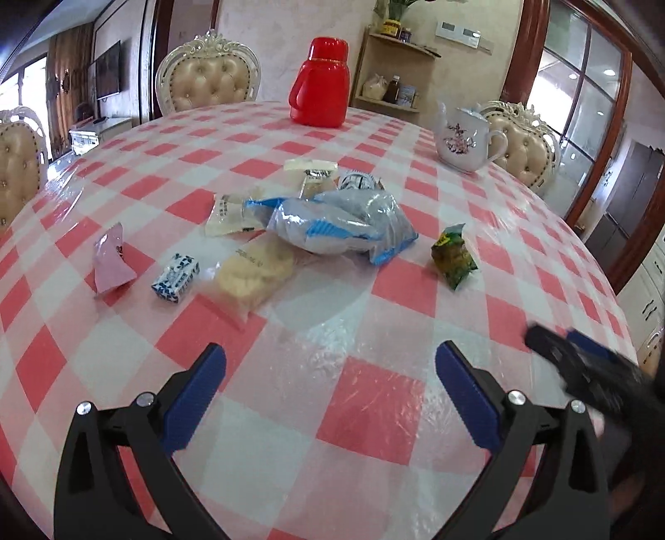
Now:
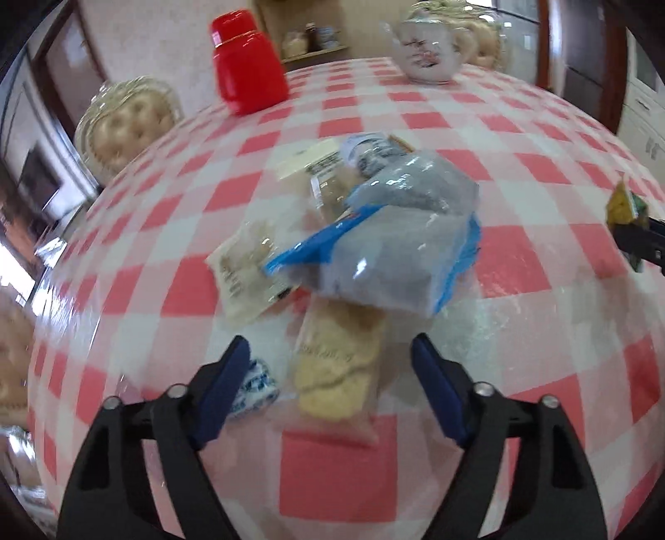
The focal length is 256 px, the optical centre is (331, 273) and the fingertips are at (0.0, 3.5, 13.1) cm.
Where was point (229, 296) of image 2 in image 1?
[215, 215]
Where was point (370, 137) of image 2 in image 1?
[364, 176]
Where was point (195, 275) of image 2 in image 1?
[202, 201]
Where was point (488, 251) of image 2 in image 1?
[394, 272]
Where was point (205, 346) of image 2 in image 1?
[183, 237]
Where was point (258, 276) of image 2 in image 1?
[239, 212]
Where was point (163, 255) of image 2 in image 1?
[187, 181]
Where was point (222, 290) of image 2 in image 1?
[213, 212]
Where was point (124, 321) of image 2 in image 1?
[135, 204]
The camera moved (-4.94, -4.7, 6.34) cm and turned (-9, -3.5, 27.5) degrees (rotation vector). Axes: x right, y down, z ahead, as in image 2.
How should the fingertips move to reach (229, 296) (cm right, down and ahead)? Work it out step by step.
Match in image 1: (215, 215)
Lens distortion: small
With the camera's turn undone = (215, 215) rotated by (9, 3.5, -27.5) degrees = (207, 233)
Shift in y = 233 - 296 = -63 px
Pixels from centre = 233 - 273 = -40 px
Depth = (focal length * move down - pixels from centre * move ahead) / shift = (256 * (-4.7) - (-40) * 6.34) / (-63) = (-1203.2 - (-253.6)) / (-63) = -949.6 / (-63) = 15.1 cm
Right of the camera ≈ -6.3 cm
Down from the camera ≈ 1.5 cm
From the fingertips = (right, down, depth) - fingertips = (-6.3, 1.5, 15.1) - (0.0, 3.5, 13.1) = (-6.3, -2.0, 2.0) cm
Between the fingers? no
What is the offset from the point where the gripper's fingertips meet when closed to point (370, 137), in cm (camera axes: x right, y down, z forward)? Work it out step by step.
Match in image 1: (364, 176)
Lens distortion: too large to triangulate
Depth ≈ 19.5 cm
Right of the camera ≈ 3.4 cm
Down from the camera ≈ -11.6 cm
From the fingertips = (right, down, depth) - fingertips = (3.4, -11.6, 19.5) - (0.0, 3.5, 13.1) = (3.4, -15.1, 6.4) cm
Between the fingers? no
